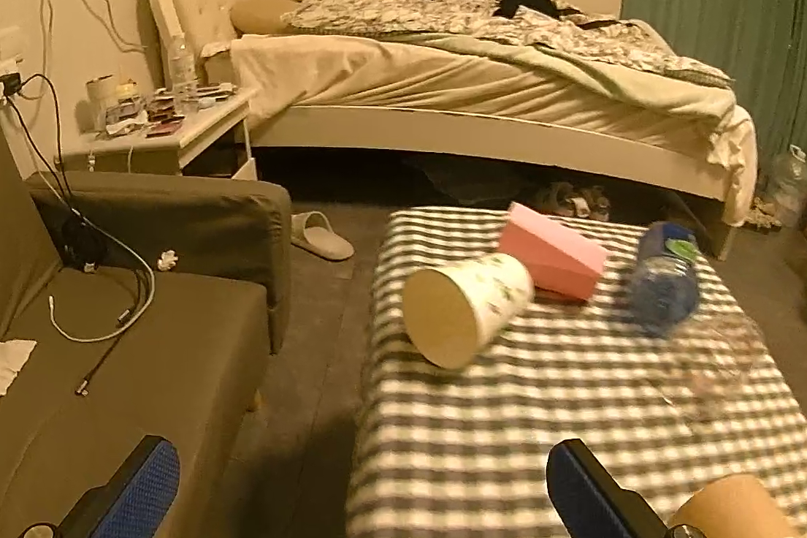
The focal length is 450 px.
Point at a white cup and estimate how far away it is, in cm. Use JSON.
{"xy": [457, 305], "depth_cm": 27.8}
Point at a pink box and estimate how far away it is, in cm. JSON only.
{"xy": [567, 263], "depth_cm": 34.5}
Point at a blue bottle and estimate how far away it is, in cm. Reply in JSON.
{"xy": [664, 283], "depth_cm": 31.6}
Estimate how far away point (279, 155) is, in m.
1.695
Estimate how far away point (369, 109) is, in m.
1.257
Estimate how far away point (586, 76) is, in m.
1.092
